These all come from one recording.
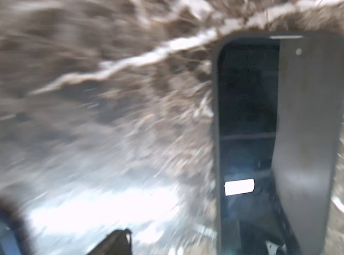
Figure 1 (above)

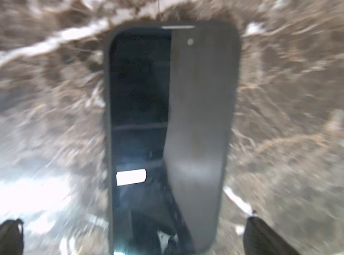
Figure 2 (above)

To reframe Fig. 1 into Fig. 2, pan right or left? Right
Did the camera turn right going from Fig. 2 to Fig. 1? No
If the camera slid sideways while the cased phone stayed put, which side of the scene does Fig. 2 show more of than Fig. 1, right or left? Right
